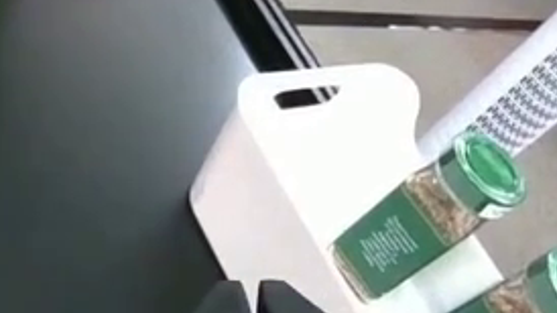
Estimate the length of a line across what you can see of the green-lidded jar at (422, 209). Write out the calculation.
Actual span: about 3.9 cm
Edges: (405, 184), (448, 248)
Span in pixels = sqrt((448 - 405)^2 + (248 - 184)^2) = 77 px
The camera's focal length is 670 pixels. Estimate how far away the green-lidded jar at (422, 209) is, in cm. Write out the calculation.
Distance from the camera = focal length * actual span / span in pixels = 670 * 3.9 / 77 = 33.9 cm
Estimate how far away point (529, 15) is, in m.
2.94
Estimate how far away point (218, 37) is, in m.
0.48
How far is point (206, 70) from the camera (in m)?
0.46
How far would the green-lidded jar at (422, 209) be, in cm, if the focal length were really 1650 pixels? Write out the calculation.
Distance from the camera = focal length * actual span / span in pixels = 1650 * 3.9 / 77 = 83.6 cm
